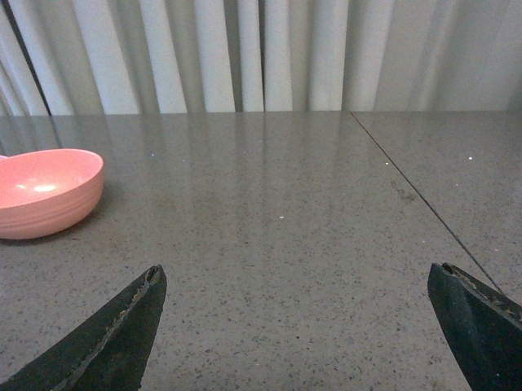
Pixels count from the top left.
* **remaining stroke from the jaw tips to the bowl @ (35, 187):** 25.0 centimetres
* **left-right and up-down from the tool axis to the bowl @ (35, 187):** 26.9 centimetres to the left; 10.4 centimetres down
